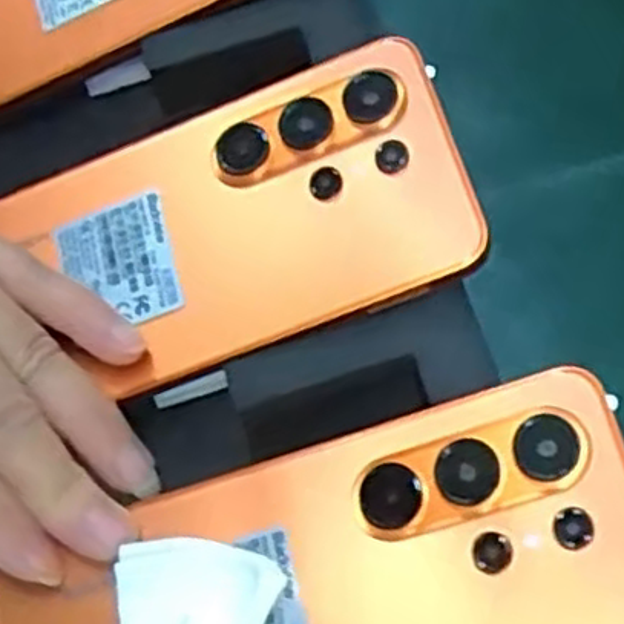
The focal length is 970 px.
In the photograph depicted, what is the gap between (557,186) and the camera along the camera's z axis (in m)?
0.379

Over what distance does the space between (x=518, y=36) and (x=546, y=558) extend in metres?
0.269

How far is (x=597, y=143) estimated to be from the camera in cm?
38.5

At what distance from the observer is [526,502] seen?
0.754ft

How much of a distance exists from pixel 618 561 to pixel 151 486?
4.90 inches

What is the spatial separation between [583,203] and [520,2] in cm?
11.5

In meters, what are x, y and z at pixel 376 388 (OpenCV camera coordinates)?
(0.018, 0.021, 0.266)

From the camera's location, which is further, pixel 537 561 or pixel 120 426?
pixel 120 426

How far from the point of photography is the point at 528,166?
1.264 ft

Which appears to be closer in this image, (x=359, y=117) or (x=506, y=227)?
(x=359, y=117)

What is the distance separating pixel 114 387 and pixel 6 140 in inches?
4.22

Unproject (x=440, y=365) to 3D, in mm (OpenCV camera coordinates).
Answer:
(35, 14, 260)

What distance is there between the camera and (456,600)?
0.230 m

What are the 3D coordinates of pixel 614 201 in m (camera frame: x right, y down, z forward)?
(0.117, -0.043, 0.370)

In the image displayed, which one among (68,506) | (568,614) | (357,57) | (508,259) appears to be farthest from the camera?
(508,259)

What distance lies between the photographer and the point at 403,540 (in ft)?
0.778

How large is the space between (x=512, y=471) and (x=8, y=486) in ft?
0.418

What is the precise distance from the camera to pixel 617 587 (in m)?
0.218

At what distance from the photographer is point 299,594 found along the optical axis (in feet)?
0.793

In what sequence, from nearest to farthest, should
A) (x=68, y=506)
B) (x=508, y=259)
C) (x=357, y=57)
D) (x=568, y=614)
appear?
(x=568, y=614), (x=68, y=506), (x=357, y=57), (x=508, y=259)

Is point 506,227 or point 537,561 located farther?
point 506,227

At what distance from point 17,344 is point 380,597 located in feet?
0.377

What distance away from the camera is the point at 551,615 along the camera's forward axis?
0.728 ft
